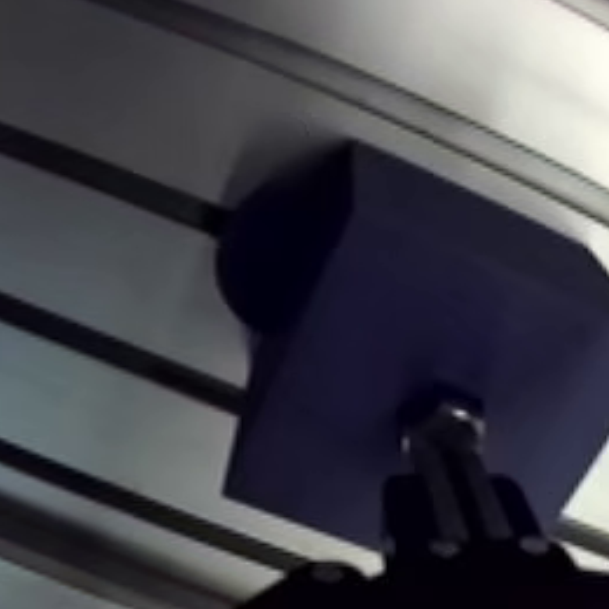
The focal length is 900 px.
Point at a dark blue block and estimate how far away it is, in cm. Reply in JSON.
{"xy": [406, 291], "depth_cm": 18.0}
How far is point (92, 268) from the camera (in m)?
0.255
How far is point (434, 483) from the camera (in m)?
0.161
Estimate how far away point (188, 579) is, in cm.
30.8
